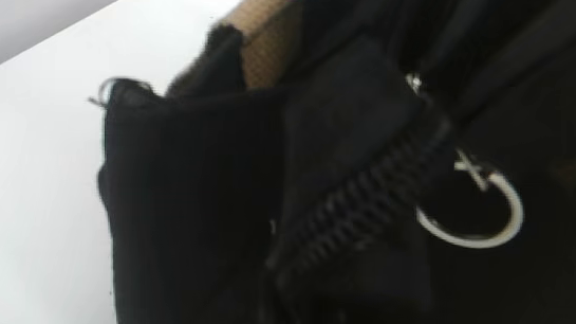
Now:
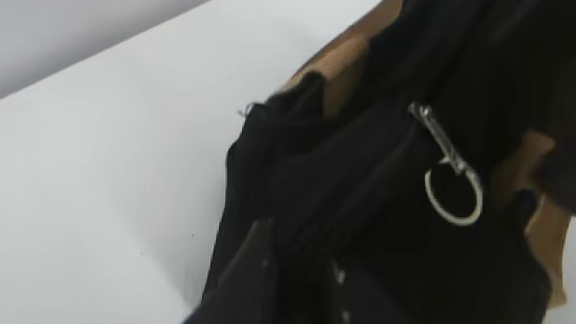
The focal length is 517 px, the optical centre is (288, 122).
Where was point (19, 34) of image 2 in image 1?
out of view
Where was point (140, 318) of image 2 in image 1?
out of view
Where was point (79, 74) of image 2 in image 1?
out of view
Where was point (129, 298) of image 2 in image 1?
out of view
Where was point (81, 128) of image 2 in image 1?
out of view
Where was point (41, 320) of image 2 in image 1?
out of view
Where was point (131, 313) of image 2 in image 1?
out of view
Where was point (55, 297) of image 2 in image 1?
out of view
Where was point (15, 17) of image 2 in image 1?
out of view
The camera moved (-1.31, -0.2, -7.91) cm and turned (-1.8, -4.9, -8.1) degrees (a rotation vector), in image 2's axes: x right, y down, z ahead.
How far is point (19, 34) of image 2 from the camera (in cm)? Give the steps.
Same point in image 1: out of view, so can't triangulate
Depth by eye ≈ 38.9 cm
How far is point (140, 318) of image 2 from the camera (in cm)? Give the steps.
Same point in image 1: out of view, so can't triangulate
Depth by eye ≈ 26.8 cm
